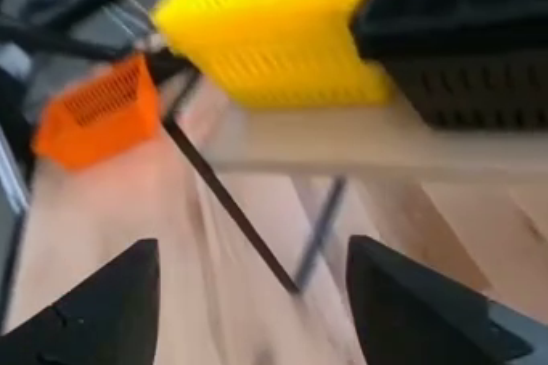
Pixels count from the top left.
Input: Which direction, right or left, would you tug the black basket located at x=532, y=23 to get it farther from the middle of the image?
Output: Right.
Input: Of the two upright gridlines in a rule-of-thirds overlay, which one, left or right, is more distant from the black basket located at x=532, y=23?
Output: Left.
